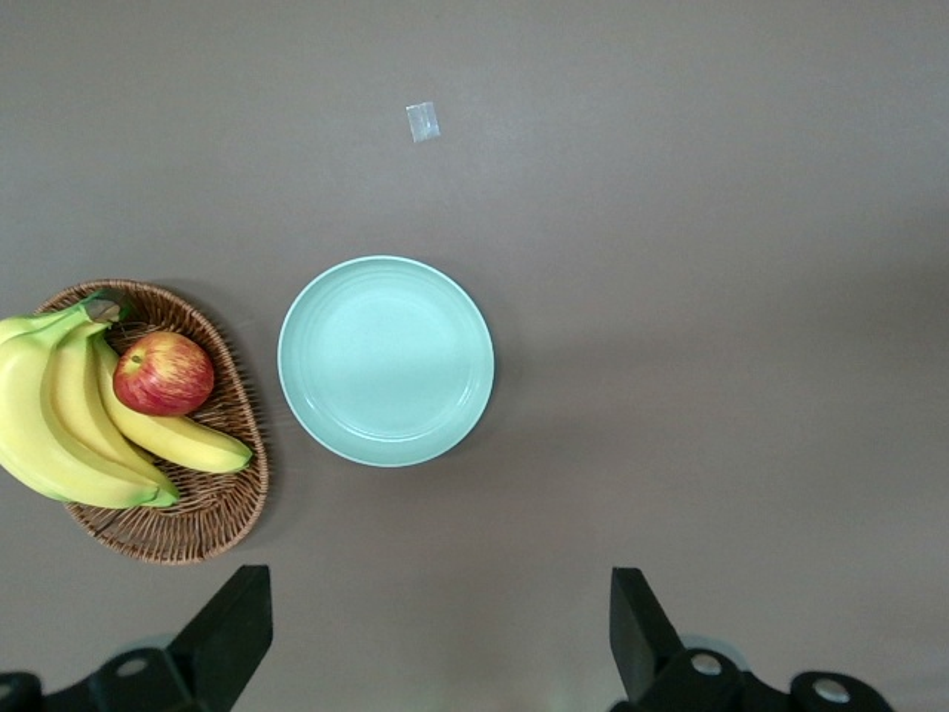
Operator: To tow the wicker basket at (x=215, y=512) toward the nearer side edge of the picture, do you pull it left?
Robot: Yes.
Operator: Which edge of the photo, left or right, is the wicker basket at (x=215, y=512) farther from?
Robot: Right.
